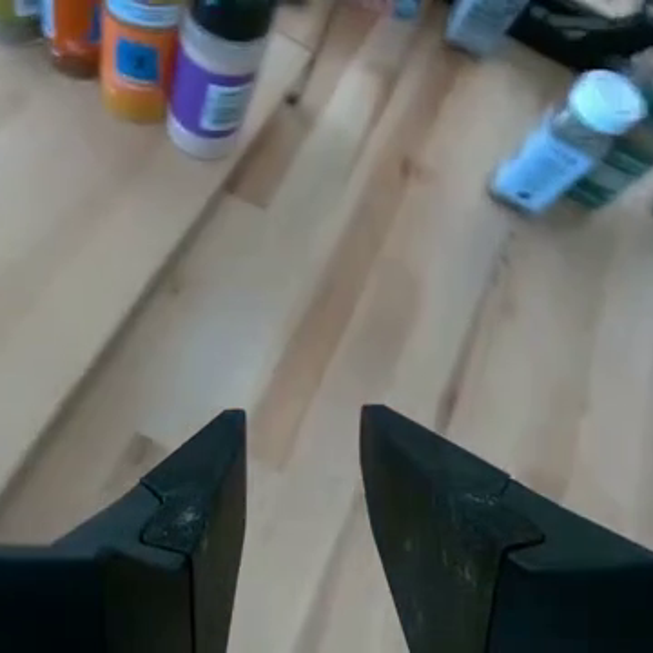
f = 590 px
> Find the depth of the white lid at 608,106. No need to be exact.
The camera is 39 cm from the white lid at 608,106.
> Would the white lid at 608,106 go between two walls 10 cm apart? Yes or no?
yes
